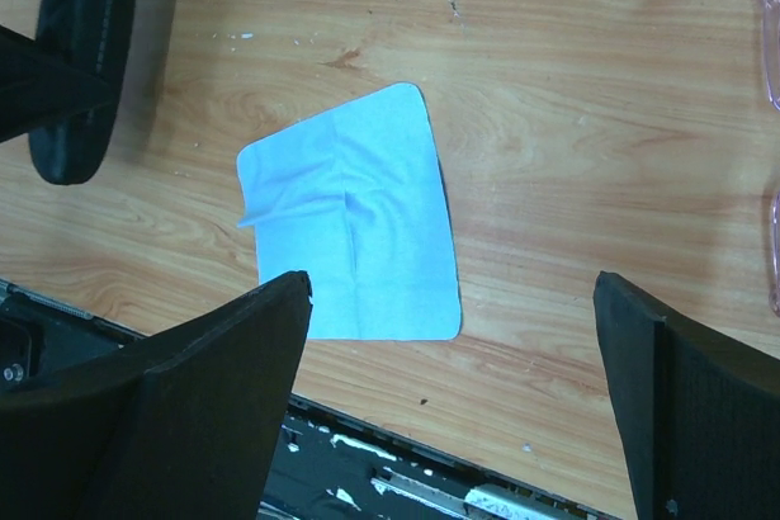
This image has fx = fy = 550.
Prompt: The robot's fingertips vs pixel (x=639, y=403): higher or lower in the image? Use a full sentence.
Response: In the image, the robot's fingertips appear higher than pixel (x=639, y=403).

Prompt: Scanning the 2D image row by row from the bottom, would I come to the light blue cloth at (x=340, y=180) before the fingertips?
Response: No.

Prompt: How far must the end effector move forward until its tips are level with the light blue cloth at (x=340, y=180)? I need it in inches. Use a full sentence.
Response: The remaining forward travel before the fingers are even with the light blue cloth at (x=340, y=180) is 5.3 in.

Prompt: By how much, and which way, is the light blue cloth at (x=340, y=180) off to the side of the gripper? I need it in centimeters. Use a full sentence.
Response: Laterally, the light blue cloth at (x=340, y=180) lies away from the gripper tips by 6.9 cm left.

